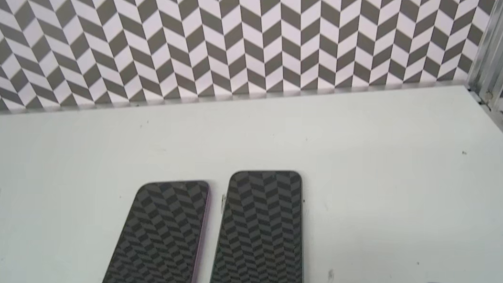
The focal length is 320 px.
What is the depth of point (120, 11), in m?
0.381
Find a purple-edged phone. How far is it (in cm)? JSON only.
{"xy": [161, 259], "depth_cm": 25.6}
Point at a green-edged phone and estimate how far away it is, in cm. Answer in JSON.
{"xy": [255, 256], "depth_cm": 25.4}
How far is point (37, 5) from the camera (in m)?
0.374
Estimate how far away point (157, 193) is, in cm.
30.4
